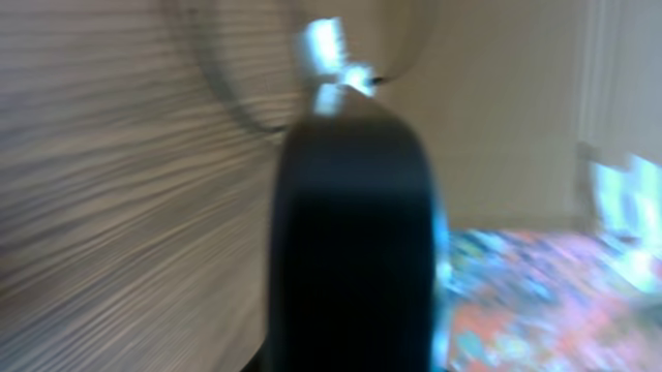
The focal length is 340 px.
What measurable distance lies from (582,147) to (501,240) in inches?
11.63

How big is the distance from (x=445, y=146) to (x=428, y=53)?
0.228m

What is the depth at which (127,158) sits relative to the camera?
18.8 centimetres

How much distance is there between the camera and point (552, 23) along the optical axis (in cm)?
68.5

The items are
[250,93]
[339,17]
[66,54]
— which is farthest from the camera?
[339,17]

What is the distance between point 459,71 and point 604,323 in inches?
30.41

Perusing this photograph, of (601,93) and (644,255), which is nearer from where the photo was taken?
(601,93)

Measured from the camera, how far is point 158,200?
206 millimetres

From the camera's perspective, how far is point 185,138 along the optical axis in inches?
8.95

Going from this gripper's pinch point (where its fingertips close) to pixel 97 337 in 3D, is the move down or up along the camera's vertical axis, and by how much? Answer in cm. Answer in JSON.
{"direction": "down", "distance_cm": 4.3}

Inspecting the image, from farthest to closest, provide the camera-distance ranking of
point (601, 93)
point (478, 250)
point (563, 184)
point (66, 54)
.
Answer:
point (478, 250) > point (563, 184) > point (601, 93) > point (66, 54)

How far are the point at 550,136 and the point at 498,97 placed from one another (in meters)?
0.150

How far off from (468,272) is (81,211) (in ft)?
3.193

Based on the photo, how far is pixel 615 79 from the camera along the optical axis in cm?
68.5

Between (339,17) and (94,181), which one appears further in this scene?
(339,17)

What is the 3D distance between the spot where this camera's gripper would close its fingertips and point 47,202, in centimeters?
14.2

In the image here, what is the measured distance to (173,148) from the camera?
21.8 centimetres

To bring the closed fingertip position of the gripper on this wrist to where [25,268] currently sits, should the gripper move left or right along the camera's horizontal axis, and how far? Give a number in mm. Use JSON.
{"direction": "left", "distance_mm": 130}

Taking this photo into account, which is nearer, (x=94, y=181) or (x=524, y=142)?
(x=94, y=181)

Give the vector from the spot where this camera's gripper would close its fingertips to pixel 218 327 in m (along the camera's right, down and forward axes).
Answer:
(-0.084, 0.072, 0.157)

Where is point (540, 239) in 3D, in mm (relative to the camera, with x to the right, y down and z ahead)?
(537, 135, 858)

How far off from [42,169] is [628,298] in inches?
45.51

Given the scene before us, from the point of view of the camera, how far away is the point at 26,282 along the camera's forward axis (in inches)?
5.61

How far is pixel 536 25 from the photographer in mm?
696

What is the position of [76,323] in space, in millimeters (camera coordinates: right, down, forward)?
(-123, 66, 160)

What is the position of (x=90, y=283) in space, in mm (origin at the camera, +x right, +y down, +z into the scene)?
(-121, 49, 167)

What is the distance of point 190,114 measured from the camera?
23.2 centimetres
